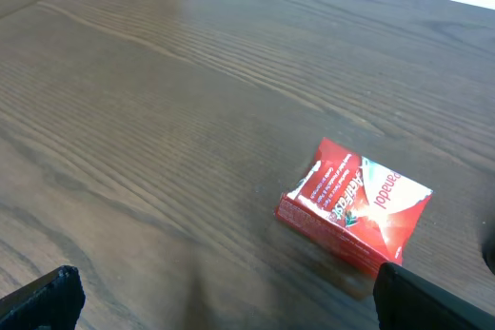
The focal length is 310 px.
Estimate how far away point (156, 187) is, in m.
0.25
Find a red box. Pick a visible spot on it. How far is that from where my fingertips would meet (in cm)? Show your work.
Where the fingertips would meet: pixel (217, 280), depth ≈ 9.5 cm
Red box: pixel (353, 205), depth ≈ 20.3 cm
Forward = object depth − fingertip depth = 20.3 − 9.5 = 10.8 cm
Right of the fingertips ≈ 8.8 cm
Down from the fingertips ≈ -1.1 cm
Total distance = √(forward² + right² + down²) = √(10.8² + 8.8² + (-1.1)²) = 14.0 cm
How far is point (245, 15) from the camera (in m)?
0.43
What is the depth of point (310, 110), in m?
0.31
